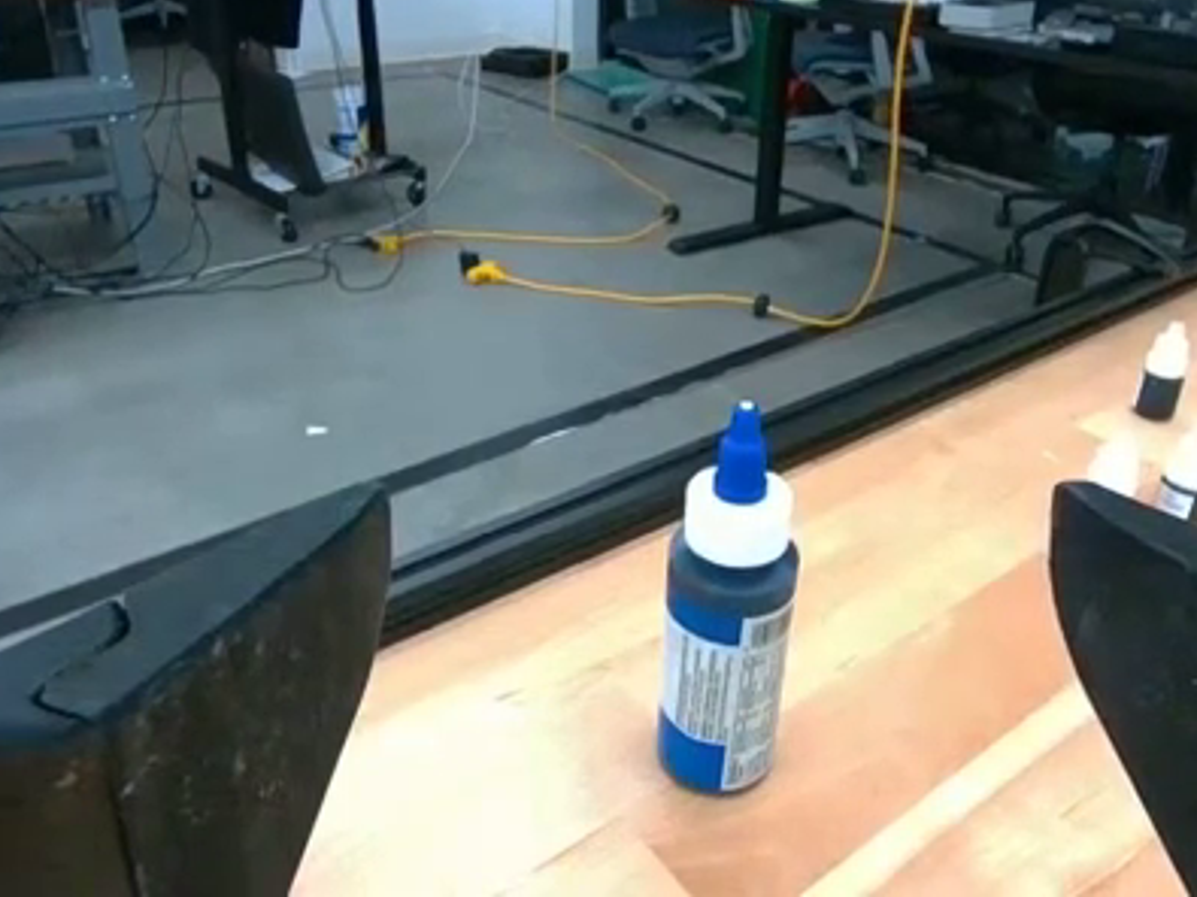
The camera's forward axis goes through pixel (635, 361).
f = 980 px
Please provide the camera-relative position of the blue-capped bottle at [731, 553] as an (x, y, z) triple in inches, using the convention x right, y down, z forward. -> (0.9, 1.9, 9.6)
